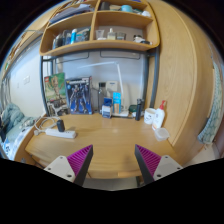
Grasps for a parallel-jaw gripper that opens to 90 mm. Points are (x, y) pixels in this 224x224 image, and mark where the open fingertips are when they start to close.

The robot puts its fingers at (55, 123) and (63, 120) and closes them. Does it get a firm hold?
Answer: No

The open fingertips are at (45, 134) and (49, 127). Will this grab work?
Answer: No

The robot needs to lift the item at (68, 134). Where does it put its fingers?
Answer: [[56, 126], [64, 122]]

